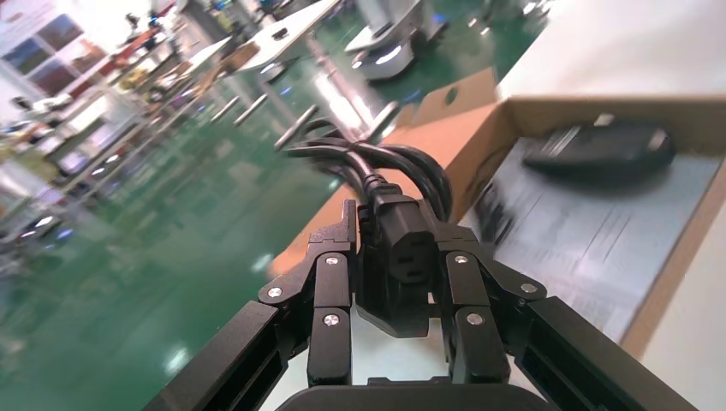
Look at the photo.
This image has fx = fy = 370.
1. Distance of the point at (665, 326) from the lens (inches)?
8.6 in
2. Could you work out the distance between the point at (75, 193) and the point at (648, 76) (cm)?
483.2 cm
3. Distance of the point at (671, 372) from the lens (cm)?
20.3 cm
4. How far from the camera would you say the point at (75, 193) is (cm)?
388.1 cm
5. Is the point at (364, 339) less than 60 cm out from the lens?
Yep
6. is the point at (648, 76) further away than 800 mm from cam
Nope
